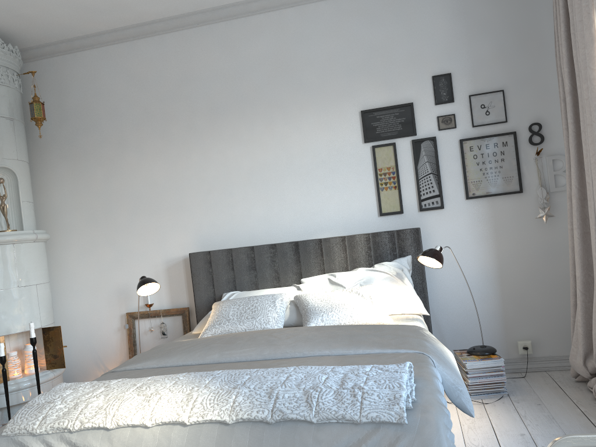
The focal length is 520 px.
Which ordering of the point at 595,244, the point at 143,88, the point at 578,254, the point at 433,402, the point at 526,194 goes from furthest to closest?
the point at 143,88
the point at 526,194
the point at 578,254
the point at 595,244
the point at 433,402

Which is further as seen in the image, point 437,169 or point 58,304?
point 58,304

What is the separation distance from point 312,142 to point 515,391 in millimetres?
2121

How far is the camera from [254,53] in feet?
12.6

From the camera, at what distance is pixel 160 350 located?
2.69 m

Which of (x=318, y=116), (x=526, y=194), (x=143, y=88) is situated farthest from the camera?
(x=143, y=88)

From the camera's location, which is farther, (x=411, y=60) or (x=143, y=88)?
(x=143, y=88)

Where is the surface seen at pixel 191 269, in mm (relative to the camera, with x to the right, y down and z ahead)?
(-791, 268, 3820)

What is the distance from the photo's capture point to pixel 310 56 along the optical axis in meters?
3.76

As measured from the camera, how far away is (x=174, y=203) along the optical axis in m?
4.01

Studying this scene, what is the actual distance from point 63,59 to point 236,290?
7.76ft

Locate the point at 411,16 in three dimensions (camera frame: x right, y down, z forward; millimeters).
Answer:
(790, -1509, 3599)

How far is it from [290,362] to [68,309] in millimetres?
2723

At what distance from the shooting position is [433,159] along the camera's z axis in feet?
11.8

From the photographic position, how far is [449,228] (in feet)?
11.8

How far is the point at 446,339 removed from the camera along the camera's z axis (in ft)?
11.8

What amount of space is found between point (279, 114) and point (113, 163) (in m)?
1.40

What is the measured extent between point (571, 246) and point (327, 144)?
5.67 feet

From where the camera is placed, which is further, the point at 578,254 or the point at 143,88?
the point at 143,88

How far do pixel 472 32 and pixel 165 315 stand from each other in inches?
120

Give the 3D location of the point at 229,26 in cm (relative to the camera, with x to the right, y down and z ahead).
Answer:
(-52, -155, 388)

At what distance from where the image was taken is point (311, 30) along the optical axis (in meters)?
3.75

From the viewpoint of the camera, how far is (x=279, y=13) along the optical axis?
379 centimetres
